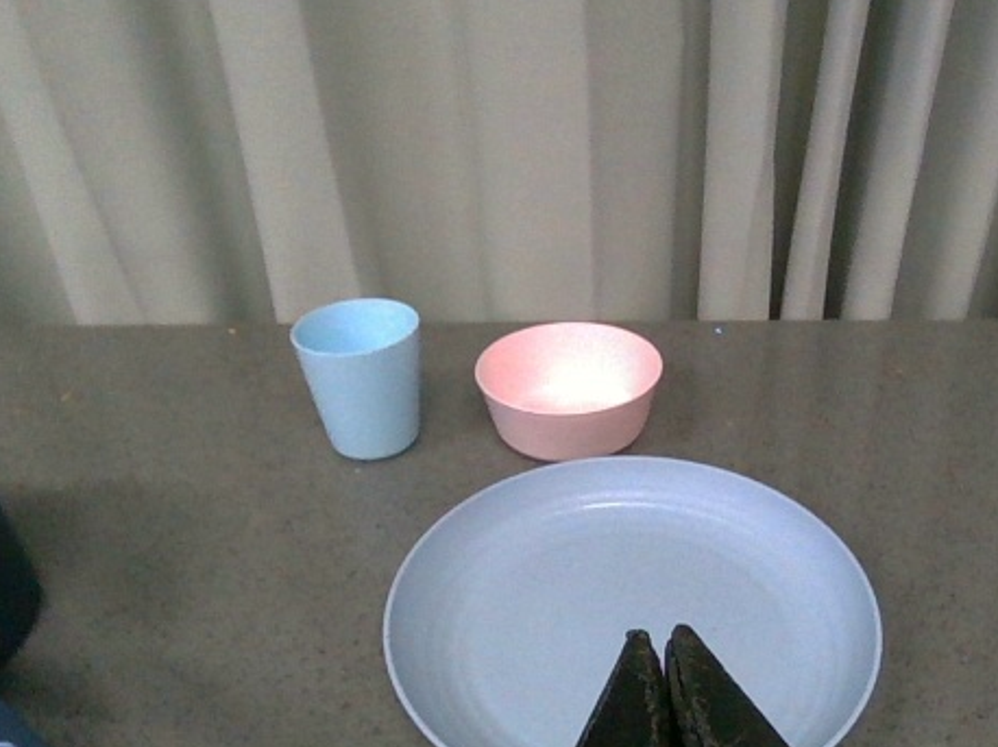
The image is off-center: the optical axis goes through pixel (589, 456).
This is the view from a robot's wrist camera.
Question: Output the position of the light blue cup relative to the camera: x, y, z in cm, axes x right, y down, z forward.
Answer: [-12.6, -4.8, 51.9]

